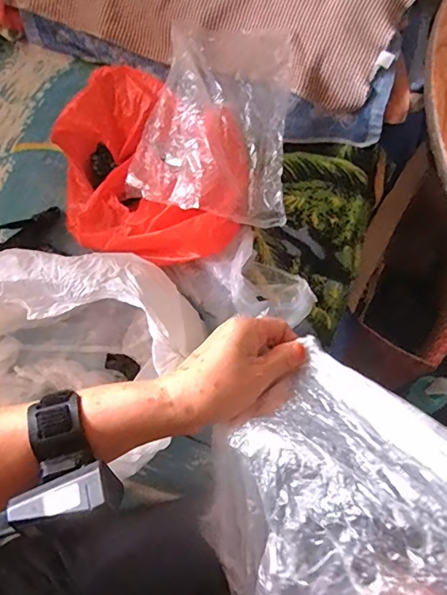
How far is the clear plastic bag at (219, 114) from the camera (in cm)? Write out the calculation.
Edge pixels: (238, 32), (238, 223)
Real span ~ 26.4 cm
Span in the image = 223 - 32 = 191 px
Focal length ~ 460 px
Distance from the camera = focal length * real span / span in the image = 460 * 26.4 / 191 = 63.6 cm
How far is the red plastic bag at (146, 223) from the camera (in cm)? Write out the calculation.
Edge pixels: (97, 68), (199, 259)
Real span ~ 30.1 cm
Span in the image = sqrt((199 - 97)**2 + (259 - 68)**2) = 217 px
Distance from the camera = focal length * real span / span in the image = 460 * 30.1 / 217 = 63.8 cm
